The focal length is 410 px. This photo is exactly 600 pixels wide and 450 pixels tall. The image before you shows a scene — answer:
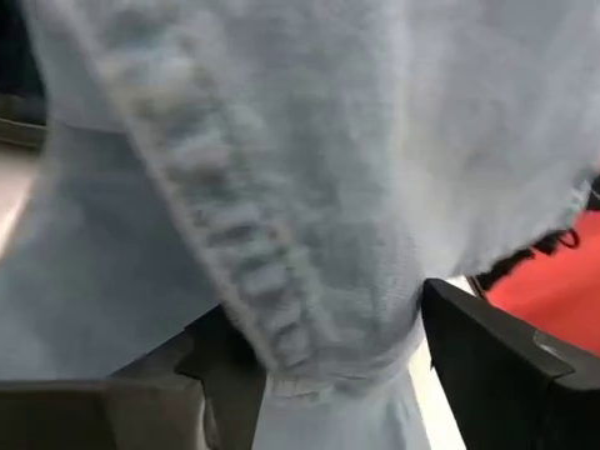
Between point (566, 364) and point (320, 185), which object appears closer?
point (566, 364)

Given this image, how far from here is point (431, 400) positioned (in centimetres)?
26.7

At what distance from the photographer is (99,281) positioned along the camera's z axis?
170 mm

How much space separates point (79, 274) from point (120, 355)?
0.038 meters

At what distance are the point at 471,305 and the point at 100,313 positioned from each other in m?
0.148

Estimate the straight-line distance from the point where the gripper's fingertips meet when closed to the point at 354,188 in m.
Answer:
0.038

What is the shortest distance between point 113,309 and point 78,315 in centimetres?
1.3

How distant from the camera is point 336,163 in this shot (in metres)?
0.081

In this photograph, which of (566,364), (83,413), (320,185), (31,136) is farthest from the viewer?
(31,136)

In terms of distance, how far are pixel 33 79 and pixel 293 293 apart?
0.768ft

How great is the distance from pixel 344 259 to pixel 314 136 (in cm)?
2.7

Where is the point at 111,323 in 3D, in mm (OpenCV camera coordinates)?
(-79, 41, 171)

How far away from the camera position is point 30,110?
0.761ft

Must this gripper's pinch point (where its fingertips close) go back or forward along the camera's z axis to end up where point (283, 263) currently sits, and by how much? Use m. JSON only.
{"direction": "back", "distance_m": 0.026}

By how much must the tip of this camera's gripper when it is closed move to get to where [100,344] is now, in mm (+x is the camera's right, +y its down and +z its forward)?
(-95, 29, 59)

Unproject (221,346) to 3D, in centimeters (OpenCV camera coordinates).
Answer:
(-1.3, 2.1, 6.8)

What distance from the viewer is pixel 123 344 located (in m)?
0.171

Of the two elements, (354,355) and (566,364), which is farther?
(354,355)

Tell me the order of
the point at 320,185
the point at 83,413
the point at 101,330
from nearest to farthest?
the point at 83,413 → the point at 320,185 → the point at 101,330

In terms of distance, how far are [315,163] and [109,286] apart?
129mm

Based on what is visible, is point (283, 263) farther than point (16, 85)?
No

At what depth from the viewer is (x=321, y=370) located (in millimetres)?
93

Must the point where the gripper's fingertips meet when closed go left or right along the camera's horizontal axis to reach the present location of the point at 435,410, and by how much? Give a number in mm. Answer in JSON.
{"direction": "right", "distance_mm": 77}

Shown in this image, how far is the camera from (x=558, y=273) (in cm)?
177.8

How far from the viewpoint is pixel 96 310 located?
170mm

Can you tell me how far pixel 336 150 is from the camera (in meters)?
0.081

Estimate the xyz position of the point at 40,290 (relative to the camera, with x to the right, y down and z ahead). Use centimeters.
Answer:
(-10.7, 2.7, 16.8)
